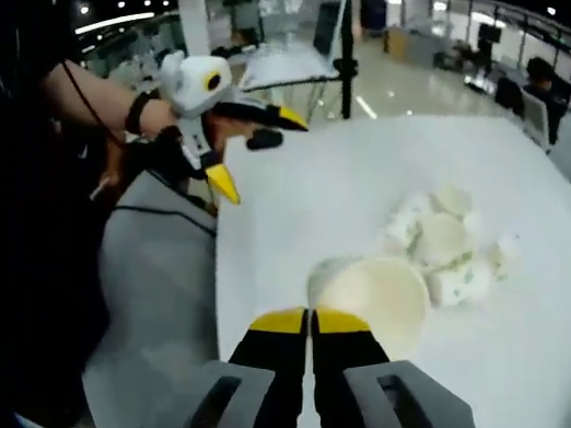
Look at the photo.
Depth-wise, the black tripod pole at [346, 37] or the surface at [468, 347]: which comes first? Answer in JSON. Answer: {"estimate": "surface at [468, 347]"}
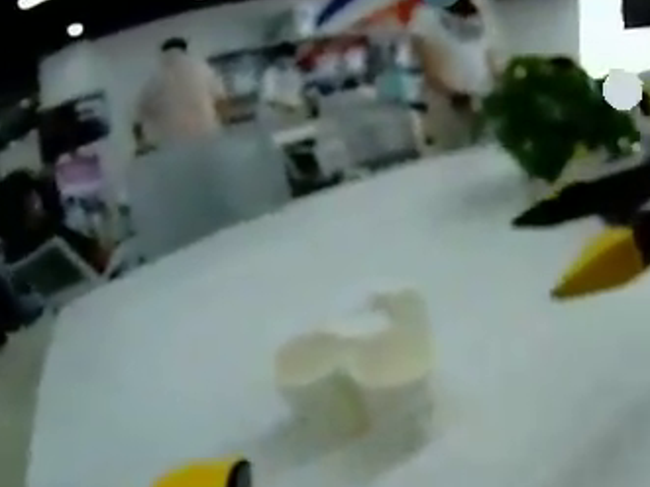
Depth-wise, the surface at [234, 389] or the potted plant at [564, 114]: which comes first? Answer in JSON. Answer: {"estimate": "surface at [234, 389]"}
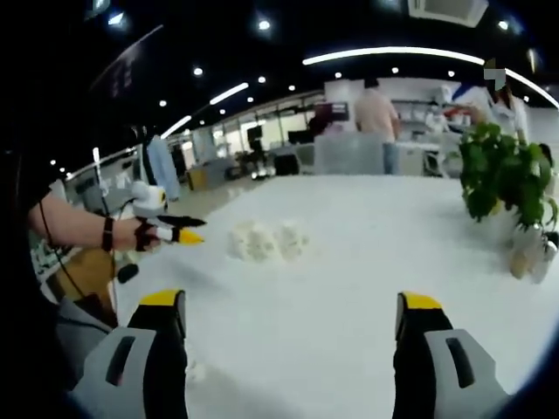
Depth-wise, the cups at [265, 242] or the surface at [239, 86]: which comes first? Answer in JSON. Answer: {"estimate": "cups at [265, 242]"}
